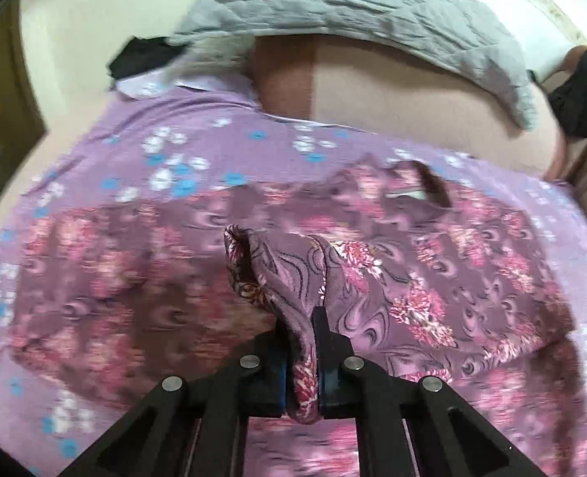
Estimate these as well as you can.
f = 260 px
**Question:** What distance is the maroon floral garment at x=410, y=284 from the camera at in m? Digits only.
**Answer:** 0.196

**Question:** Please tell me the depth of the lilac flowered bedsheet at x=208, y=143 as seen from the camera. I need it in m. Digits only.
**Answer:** 0.304

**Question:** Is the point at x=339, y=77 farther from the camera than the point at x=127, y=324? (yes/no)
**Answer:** yes

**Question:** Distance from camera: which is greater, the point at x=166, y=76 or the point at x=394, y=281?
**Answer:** point at x=166, y=76

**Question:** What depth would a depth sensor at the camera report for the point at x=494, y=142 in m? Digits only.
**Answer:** 0.371

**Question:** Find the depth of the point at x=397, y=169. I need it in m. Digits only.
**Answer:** 0.285

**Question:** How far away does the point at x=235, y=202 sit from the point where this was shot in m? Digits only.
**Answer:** 0.225

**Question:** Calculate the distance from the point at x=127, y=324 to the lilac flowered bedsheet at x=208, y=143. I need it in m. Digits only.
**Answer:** 0.239

